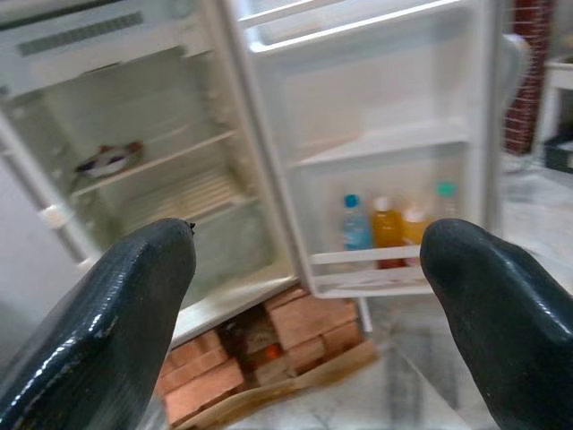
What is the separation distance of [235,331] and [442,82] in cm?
81.9

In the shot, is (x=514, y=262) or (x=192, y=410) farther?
(x=192, y=410)

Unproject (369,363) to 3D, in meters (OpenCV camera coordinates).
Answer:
(0.207, 0.385, 0.949)

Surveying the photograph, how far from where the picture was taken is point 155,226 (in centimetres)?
8.5

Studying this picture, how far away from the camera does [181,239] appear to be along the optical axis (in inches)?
3.50

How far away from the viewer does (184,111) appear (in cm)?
81.8

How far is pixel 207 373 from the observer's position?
959 millimetres

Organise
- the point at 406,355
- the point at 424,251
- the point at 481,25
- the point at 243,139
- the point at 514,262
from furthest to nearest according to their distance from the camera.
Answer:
the point at 406,355, the point at 243,139, the point at 481,25, the point at 424,251, the point at 514,262

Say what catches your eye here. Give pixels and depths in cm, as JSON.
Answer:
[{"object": "lowest door shelf", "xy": [375, 262], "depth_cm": 79.7}]

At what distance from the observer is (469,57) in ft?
1.793

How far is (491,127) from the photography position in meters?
0.593

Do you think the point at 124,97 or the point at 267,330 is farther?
the point at 267,330

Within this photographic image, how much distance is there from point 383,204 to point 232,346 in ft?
1.975

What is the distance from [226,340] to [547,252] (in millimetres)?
1002

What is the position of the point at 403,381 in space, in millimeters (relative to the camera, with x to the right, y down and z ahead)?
(279, 407, 894)

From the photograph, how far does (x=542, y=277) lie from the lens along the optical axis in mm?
66

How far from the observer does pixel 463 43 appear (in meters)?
0.537

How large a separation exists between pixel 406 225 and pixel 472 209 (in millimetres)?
123
